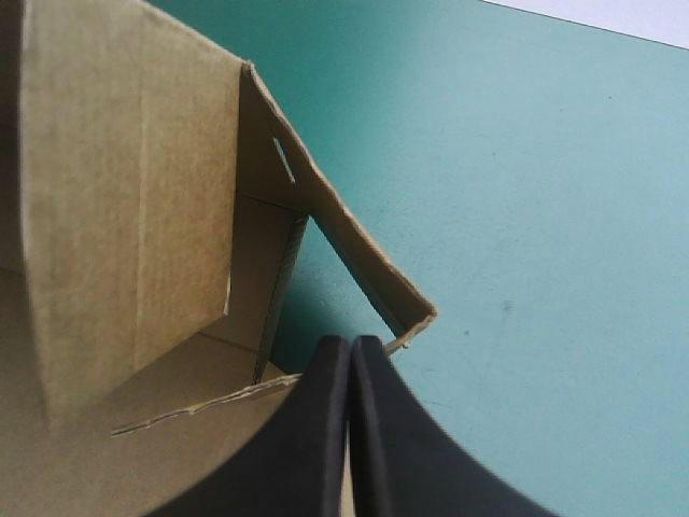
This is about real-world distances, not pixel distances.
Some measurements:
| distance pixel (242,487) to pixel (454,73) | 0.50 m |
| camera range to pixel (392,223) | 0.42 m |
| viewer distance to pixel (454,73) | 0.52 m |
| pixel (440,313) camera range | 0.38 m |
